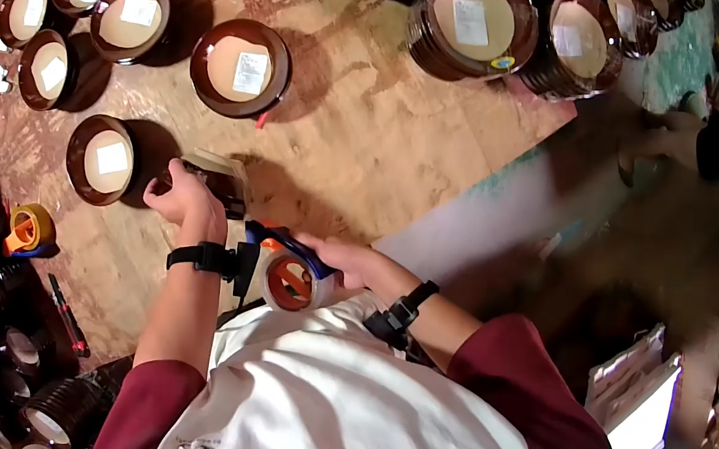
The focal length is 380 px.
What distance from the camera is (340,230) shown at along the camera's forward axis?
716 mm

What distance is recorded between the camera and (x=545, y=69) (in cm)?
54.9

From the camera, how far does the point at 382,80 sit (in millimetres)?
670

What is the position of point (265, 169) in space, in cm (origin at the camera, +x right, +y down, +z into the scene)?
(-17.4, -10.1, 67.9)

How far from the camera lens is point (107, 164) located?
1.893 feet

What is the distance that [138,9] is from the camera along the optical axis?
525mm

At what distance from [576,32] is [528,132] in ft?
0.821

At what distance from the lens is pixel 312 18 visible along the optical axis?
63.5 centimetres

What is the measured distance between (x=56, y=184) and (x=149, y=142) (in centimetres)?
26.5

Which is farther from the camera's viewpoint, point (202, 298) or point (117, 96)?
point (117, 96)

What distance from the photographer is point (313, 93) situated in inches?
26.00

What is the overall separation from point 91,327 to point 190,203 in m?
0.552

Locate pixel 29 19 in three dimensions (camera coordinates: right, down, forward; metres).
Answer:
(-0.681, -0.432, 0.477)

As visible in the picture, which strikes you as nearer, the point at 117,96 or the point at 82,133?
the point at 82,133

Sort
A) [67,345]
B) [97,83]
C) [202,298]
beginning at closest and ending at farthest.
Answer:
[202,298], [97,83], [67,345]

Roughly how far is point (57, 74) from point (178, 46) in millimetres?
273

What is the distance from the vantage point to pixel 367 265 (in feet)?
1.749

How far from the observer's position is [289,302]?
0.568 metres

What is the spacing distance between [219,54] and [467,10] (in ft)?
1.417

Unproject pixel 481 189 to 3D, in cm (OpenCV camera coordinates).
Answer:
(54.1, -14.2, 159.4)

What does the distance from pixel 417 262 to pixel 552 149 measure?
890 mm

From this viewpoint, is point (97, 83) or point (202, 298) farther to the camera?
point (97, 83)

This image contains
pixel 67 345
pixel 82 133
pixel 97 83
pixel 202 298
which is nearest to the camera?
pixel 202 298
